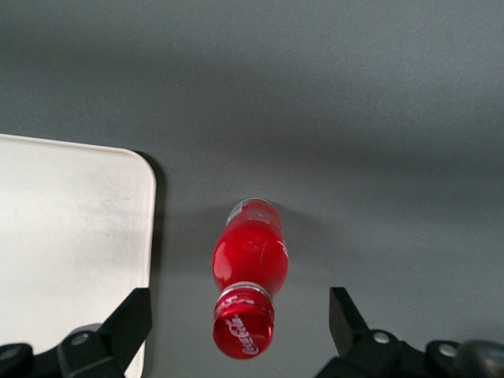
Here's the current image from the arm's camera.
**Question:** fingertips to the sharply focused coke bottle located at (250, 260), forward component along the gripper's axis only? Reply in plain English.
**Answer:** 1.7 centimetres along the approach axis.

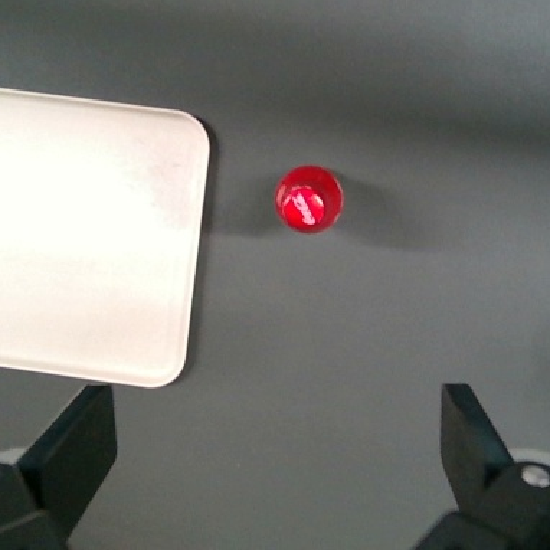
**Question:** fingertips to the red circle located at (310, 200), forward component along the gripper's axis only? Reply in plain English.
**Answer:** 19.7 centimetres along the approach axis.

